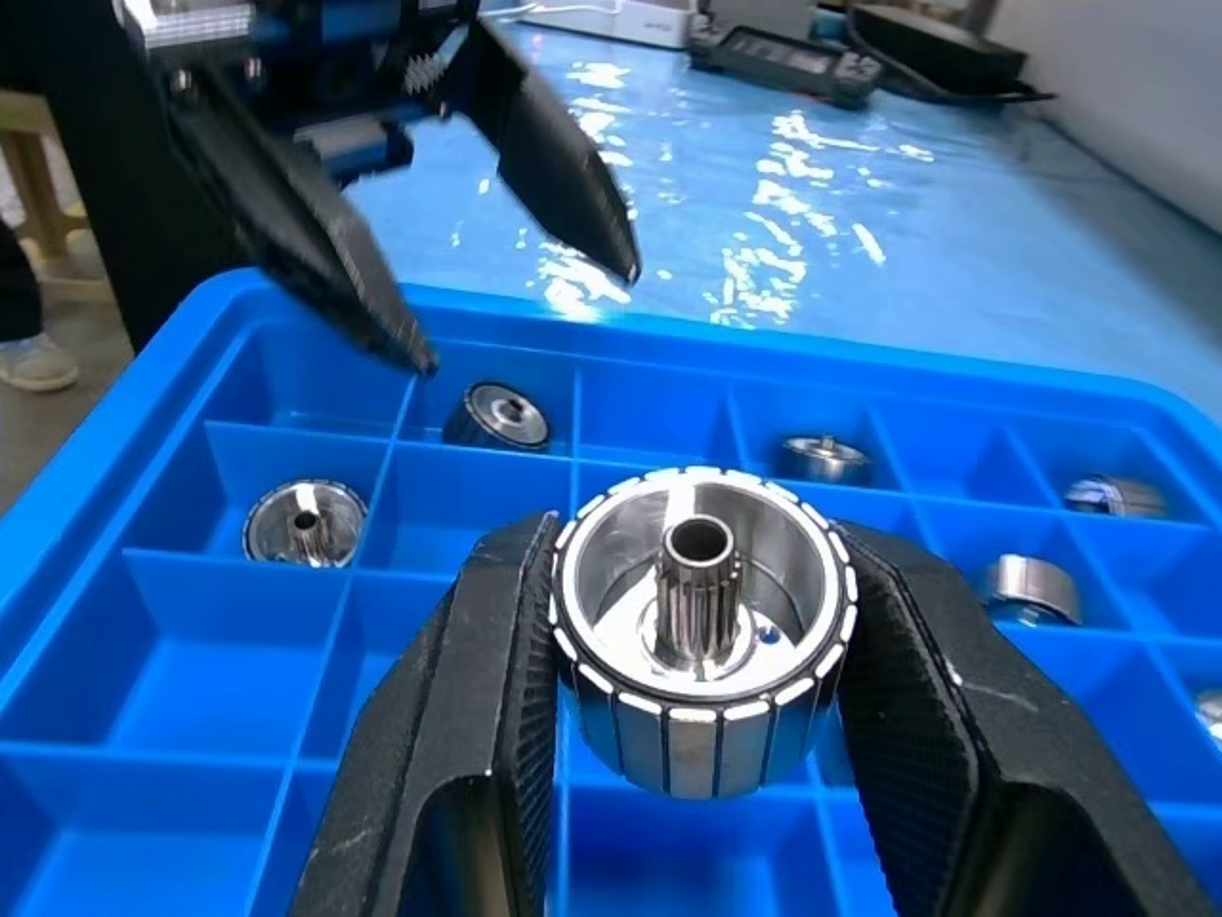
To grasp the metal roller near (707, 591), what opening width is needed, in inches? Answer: approx. 1.2 inches
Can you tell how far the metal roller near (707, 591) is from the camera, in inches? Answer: approx. 3.0 inches
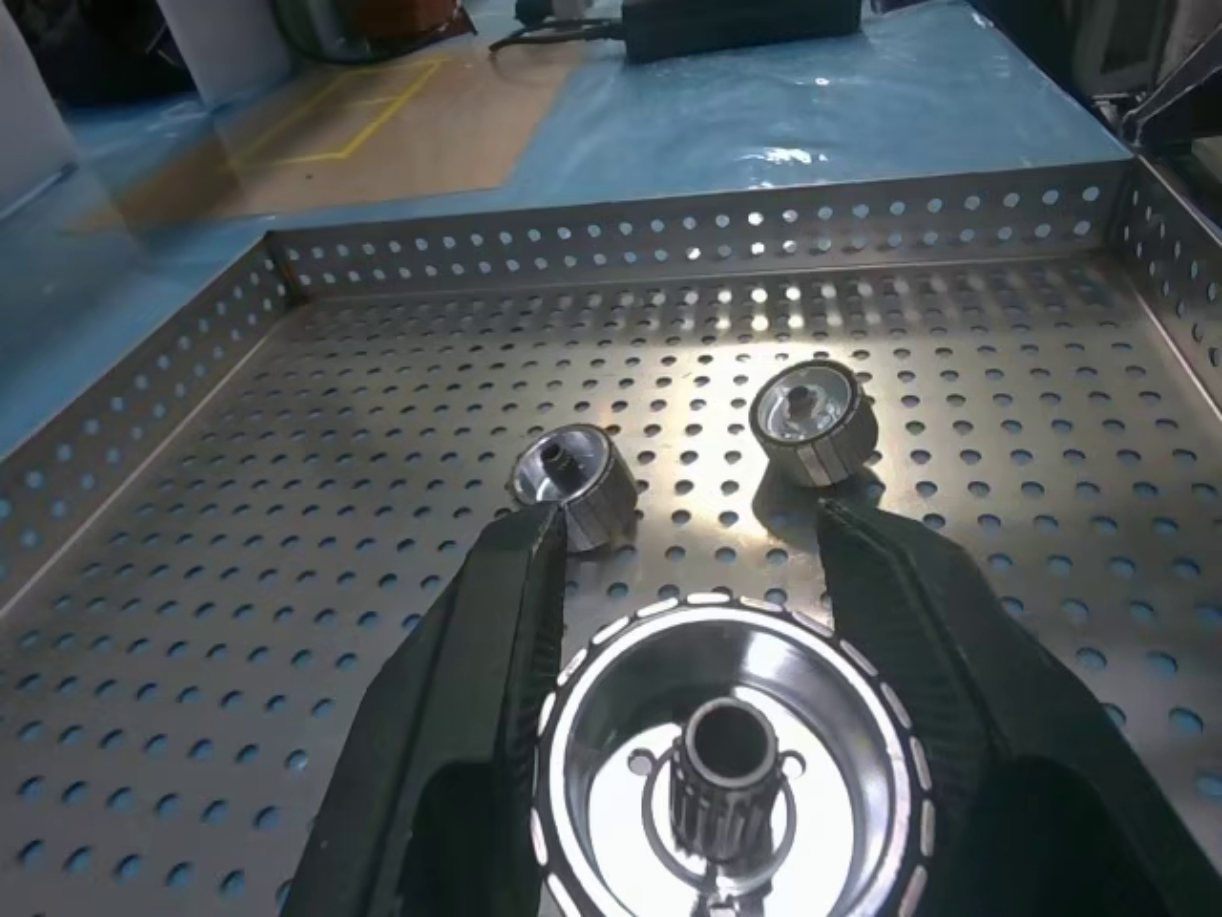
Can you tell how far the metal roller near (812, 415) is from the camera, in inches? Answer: approx. 8.8 inches
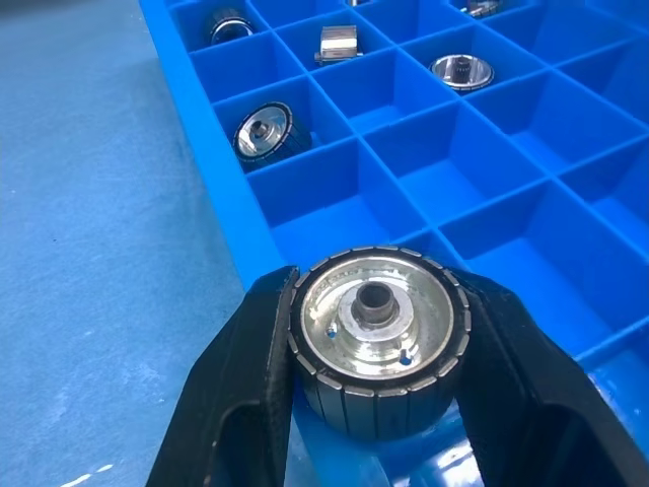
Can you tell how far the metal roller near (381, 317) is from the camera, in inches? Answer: approx. 2.8 inches
